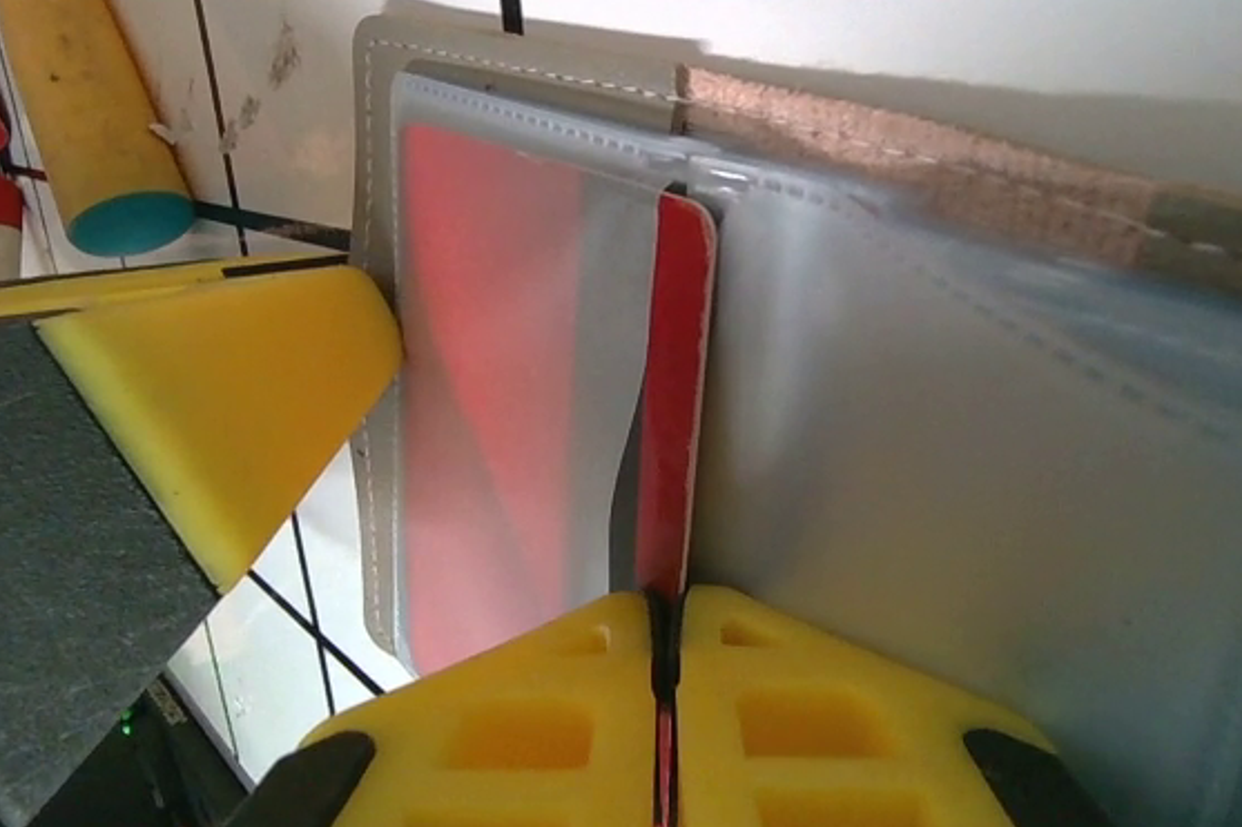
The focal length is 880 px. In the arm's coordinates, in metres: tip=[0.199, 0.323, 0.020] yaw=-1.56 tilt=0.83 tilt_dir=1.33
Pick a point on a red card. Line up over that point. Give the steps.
Red card: at (681, 375)
Where the gripper would land: (697, 619)
Error right in the picture: about -0.001 m
Error up in the picture: about 0.029 m
Picture right, in the arm's axes = (cos(yaw), sin(yaw)) = (cos(-1.56), sin(-1.56)) = (0.011, -1.000)
Picture up, in the arm's axes = (-sin(yaw), cos(yaw)) = (1.000, 0.011)
Move = error right * picture right + error up * picture up = -0.001 * (0.011, -1.000) + 0.029 * (1.000, 0.011) = (0.029, 0.001) m
Goal = tip + move = (0.199, 0.323) + (0.029, 0.001) = (0.228, 0.324) m
Distance to move = sqrt(0.029^2 + 0.001^2) = 0.029 m
Lined up to begin with (within 0.02 m)? 0.029 >= 0.02, so no
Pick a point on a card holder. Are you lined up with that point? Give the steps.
Card holder: at (982, 442)
Where the gripper would land: (697, 619)
Error right in the picture: about 0.029 m
Error up in the picture: about 0.031 m
Picture right, in the arm's axes = (cos(yaw), sin(yaw)) = (cos(-1.56), sin(-1.56)) = (0.011, -1.000)
Picture up, in the arm's axes = (-sin(yaw), cos(yaw)) = (1.000, 0.011)
Move = error right * picture right + error up * picture up = 0.029 * (0.011, -1.000) + 0.031 * (1.000, 0.011) = (0.031, -0.029) m
Goal = tip + move = (0.199, 0.323) + (0.031, -0.029) = (0.230, 0.294) m
Distance to move = sqrt(0.031^2 + (-0.029)^2) = 0.042 m
Lined up (within 0.02 m)? 0.042 >= 0.02, so no
